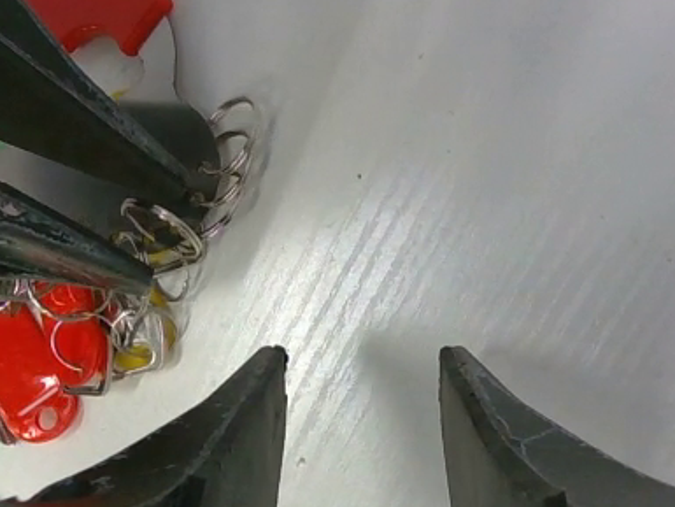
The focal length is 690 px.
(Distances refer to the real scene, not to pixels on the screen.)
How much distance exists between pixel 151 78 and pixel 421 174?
0.273 feet

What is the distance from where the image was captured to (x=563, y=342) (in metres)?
0.153

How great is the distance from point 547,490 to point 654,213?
3.75 inches

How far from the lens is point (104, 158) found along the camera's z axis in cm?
16.5

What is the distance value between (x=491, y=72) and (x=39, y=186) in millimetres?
134

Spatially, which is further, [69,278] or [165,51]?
[165,51]

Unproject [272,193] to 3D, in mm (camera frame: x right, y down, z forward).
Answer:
(-17, -15, 180)

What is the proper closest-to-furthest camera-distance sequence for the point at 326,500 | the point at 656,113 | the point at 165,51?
the point at 656,113
the point at 326,500
the point at 165,51

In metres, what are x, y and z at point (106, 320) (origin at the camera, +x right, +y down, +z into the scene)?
(-0.064, 0.019, 0.191)

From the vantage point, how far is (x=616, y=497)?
0.223 ft

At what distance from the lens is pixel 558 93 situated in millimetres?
155

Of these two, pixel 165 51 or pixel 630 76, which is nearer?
pixel 630 76

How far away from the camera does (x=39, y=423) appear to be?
0.660 ft

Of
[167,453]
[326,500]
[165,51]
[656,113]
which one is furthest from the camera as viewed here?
[165,51]

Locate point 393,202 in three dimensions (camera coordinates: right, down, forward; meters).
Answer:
(0.014, -0.012, 0.169)

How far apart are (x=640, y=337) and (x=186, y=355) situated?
116 millimetres

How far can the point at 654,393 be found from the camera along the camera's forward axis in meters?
0.145

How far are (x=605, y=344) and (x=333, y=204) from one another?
0.073 metres

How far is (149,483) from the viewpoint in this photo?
0.248ft

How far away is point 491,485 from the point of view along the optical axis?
8.5 centimetres

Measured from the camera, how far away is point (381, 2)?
172mm

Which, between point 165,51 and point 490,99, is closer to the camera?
point 490,99

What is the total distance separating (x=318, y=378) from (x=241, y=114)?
0.237 feet
